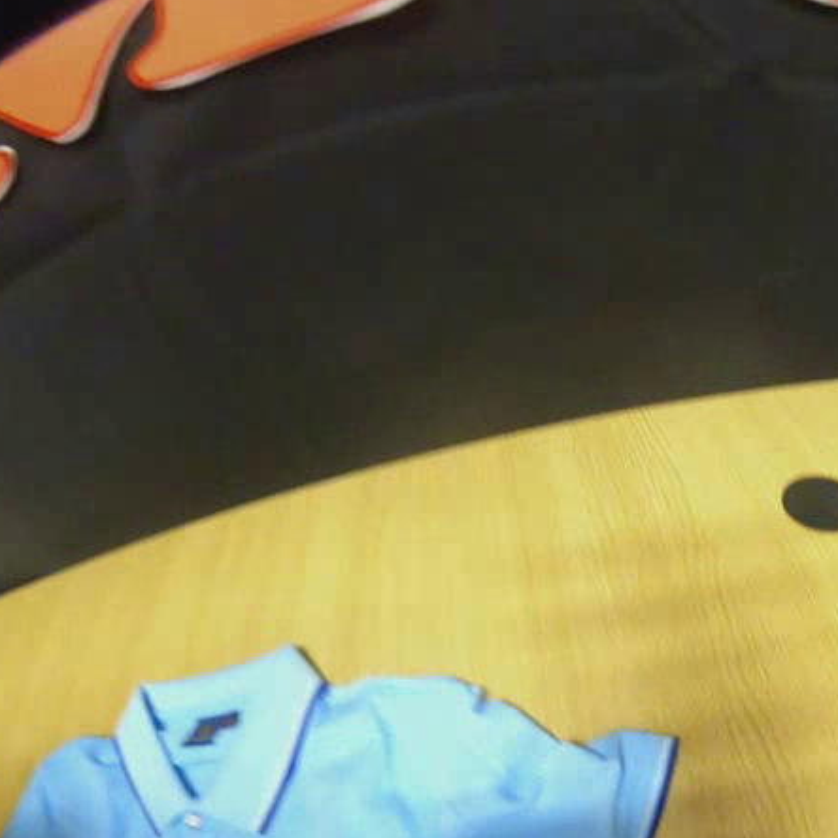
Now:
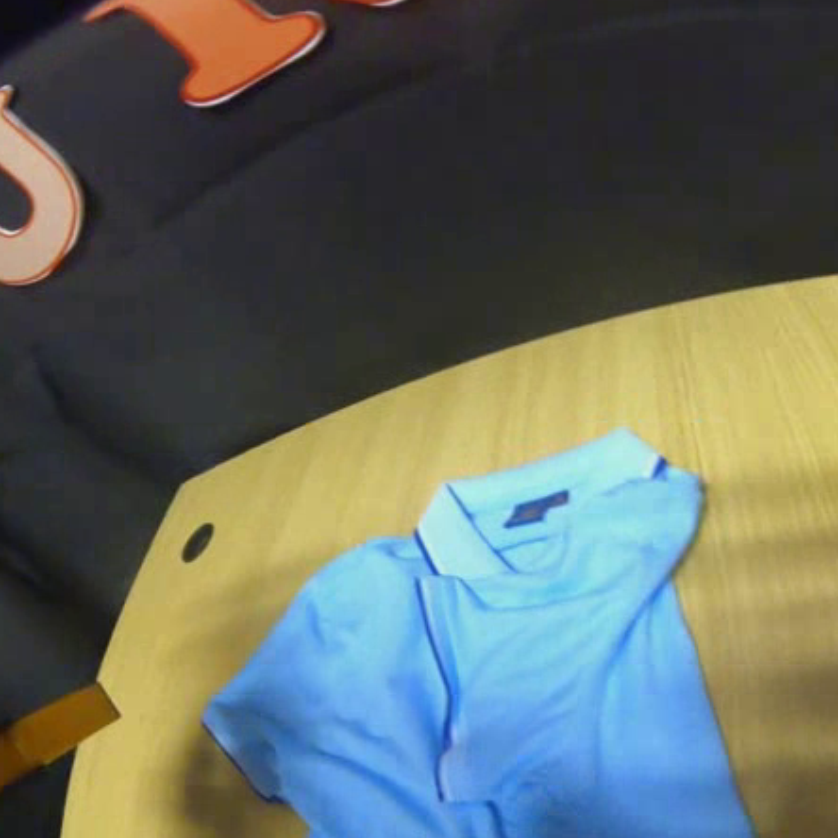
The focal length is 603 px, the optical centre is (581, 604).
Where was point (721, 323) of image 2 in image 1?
[420, 491]
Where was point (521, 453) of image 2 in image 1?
[215, 642]
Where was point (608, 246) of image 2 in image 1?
[308, 406]
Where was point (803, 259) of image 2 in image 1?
[520, 409]
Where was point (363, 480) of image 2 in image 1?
[88, 651]
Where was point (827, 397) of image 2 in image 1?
[499, 595]
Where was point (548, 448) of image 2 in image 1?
[230, 650]
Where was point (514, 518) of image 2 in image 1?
[192, 735]
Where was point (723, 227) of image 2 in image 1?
[429, 380]
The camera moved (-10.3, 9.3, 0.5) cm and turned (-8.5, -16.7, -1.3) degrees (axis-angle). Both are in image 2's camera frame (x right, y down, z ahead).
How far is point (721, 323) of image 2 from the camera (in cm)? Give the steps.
Same point in image 1: (420, 491)
Lens distortion: too large to triangulate
Estimated depth ≈ 43.1 cm
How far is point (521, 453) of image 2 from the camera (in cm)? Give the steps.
Same point in image 1: (215, 642)
Lens distortion: too large to triangulate
Estimated depth ≈ 42.6 cm
